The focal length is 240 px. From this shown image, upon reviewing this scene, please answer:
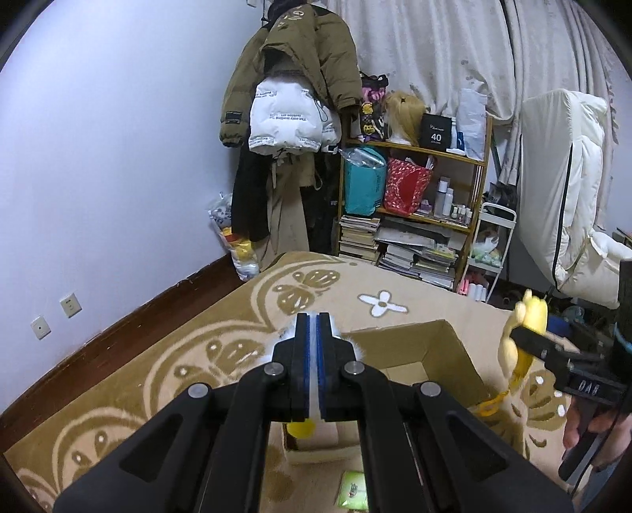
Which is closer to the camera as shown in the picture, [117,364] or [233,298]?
[233,298]

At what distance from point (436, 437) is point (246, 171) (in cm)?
115.4

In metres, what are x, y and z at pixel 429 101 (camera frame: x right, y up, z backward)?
(0.580, 0.776, -0.921)

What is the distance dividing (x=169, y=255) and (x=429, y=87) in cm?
155.7

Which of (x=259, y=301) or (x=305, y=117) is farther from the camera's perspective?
(x=305, y=117)

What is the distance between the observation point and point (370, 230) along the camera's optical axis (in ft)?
3.89

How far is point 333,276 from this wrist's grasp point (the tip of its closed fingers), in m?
0.48

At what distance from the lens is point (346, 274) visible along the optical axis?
62.1 cm

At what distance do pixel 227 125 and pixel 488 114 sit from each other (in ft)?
3.80

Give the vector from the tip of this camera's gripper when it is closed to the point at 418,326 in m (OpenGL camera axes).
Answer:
(0.150, -0.063, -0.181)

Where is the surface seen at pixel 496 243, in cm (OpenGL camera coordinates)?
(89.9, 6.9, -94.5)

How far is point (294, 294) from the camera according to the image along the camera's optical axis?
554mm

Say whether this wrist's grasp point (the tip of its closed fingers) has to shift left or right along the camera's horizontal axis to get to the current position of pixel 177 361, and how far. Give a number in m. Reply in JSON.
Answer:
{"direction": "left", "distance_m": 0.243}

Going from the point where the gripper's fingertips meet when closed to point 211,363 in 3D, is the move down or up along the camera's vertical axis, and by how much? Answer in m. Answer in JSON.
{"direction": "down", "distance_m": 0.150}

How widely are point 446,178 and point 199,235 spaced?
131.5 cm

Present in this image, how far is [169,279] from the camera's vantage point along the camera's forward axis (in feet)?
3.62

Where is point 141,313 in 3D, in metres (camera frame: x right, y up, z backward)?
(-0.843, -0.273, -0.963)

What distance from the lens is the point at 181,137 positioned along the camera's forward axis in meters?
0.92

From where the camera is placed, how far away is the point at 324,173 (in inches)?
50.07

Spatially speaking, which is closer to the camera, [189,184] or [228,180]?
[189,184]

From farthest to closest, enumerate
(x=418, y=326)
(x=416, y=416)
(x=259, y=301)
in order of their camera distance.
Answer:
(x=259, y=301), (x=418, y=326), (x=416, y=416)

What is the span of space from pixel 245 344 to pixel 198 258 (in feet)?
3.18

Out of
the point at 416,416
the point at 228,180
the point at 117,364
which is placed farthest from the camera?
the point at 228,180

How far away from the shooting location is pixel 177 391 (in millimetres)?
309

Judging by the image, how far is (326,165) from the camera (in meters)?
1.26

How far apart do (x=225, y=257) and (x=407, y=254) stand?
1030 millimetres

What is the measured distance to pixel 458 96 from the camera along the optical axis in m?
0.77
